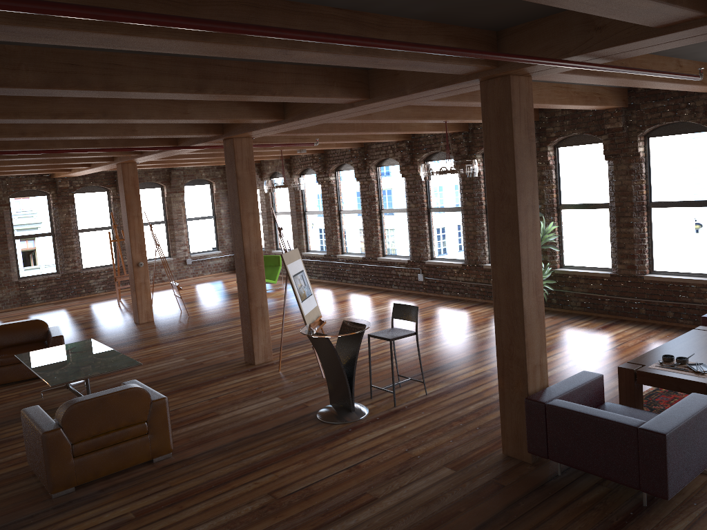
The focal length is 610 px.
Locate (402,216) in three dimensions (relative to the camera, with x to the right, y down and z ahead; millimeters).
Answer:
(1029, -431, 12929)

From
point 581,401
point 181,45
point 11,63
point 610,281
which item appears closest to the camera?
point 181,45

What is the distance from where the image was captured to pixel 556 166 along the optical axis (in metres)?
9.95

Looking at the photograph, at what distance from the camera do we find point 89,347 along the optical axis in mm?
7741

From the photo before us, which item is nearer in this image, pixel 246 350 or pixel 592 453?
pixel 592 453

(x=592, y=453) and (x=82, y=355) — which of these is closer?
(x=592, y=453)

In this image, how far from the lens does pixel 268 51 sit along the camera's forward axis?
3.40 meters

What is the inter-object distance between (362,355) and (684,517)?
190 inches

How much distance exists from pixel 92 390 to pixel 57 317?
625 centimetres

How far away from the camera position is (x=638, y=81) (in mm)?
5955

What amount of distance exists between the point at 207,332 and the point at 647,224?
7.24 m

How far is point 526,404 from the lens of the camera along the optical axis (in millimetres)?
4731

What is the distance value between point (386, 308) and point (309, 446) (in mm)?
5847

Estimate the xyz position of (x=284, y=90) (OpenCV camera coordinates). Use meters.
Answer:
(-0.57, -1.22, 5.10)

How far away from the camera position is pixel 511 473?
4.80 m

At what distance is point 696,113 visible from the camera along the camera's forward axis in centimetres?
805

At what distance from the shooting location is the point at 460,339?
8.82 m

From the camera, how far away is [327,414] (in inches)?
243

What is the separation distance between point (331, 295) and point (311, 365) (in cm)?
502

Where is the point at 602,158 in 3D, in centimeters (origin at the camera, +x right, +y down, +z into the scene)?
(381, -120, 937)

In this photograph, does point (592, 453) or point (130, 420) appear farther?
point (130, 420)

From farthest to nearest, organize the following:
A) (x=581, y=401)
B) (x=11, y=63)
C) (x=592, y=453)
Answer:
(x=581, y=401) > (x=592, y=453) > (x=11, y=63)

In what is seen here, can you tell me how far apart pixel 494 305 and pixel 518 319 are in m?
0.25
